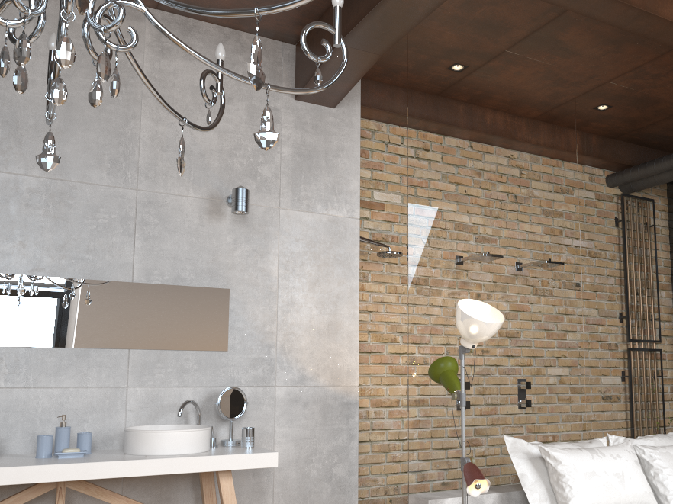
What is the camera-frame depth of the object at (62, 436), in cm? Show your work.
Edge pixels: (63, 414), (61, 452)
True size across the view ≈ 19.4 cm
Size in the image = √((63 - 61)² + (452 - 414)²) = 38 px
Focal length ≈ 680 px
Depth = focal length × true size / size in the image = 680 × 19.4 / 38 = 347.2 cm
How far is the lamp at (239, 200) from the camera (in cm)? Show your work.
Edge pixels: (239, 186), (239, 214)
True size across the view ≈ 17.2 cm
Size in the image = 214 - 186 = 28 px
Depth = focal length × true size / size in the image = 680 × 17.2 / 28 = 417.7 cm
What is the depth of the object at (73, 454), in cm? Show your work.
Edge pixels: (54, 454), (87, 453)
True size across the view ≈ 16.3 cm
Size in the image = √((87 - 54)² + (454 - 453)²) = 33 px
Depth = focal length × true size / size in the image = 680 × 16.3 / 33 = 335.9 cm
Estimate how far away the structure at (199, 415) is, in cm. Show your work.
Edge pixels: (178, 408), (216, 444)
True size across the view ≈ 28.9 cm
Size in the image = √((216 - 178)² + (444 - 408)²) = 52 px
Depth = focal length × true size / size in the image = 680 × 28.9 / 52 = 377.9 cm
